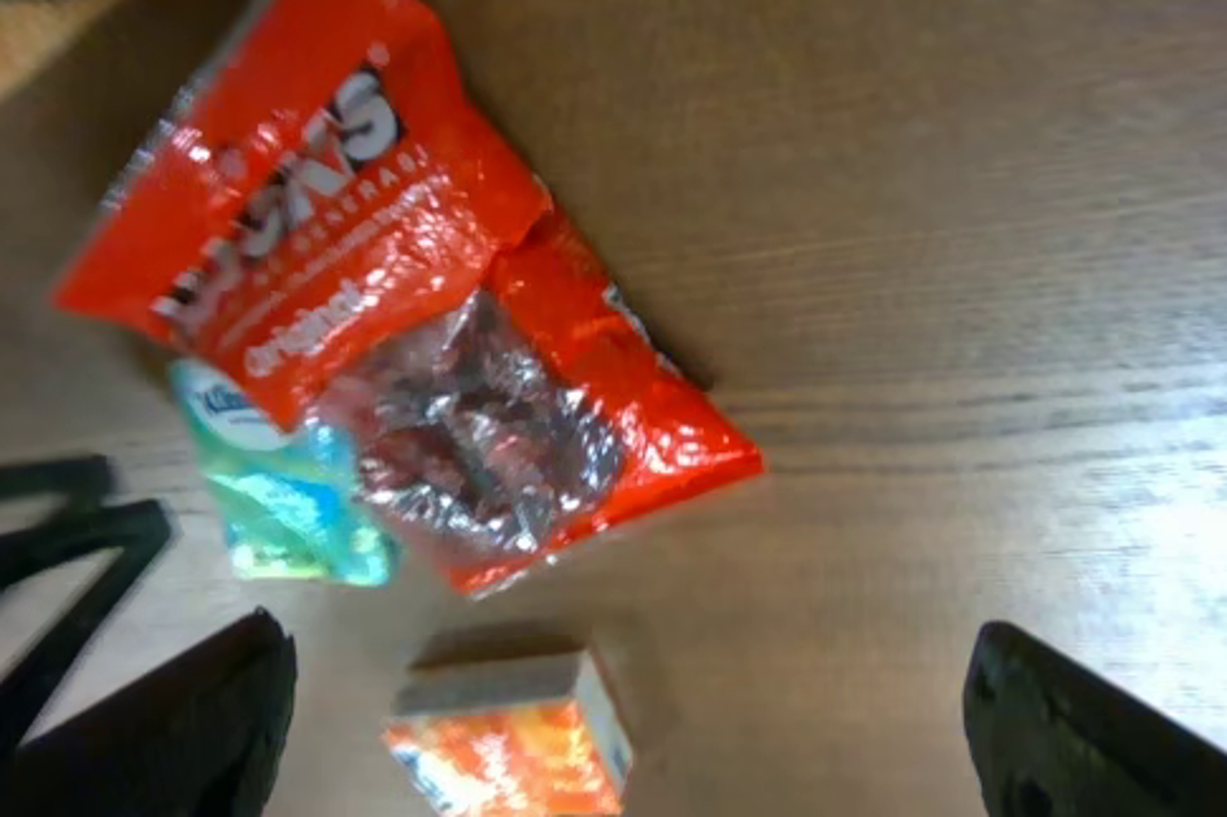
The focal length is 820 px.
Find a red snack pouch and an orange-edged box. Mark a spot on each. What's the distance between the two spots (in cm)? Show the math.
Red snack pouch: at (337, 246), depth ≈ 17.8 cm
Orange-edged box: at (507, 737), depth ≈ 26.8 cm
Gap across the image ≈ 15.0 cm
Depth gap = 26.8 - 17.8 = 9.0 cm
Total distance = √(gap across the image² + depth gap²) = √(15.0² + 9.0²) = 17.5 cm
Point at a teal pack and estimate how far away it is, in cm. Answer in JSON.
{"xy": [297, 527], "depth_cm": 24.7}
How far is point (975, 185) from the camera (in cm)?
19.5
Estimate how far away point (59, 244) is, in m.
0.252
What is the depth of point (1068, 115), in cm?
18.5
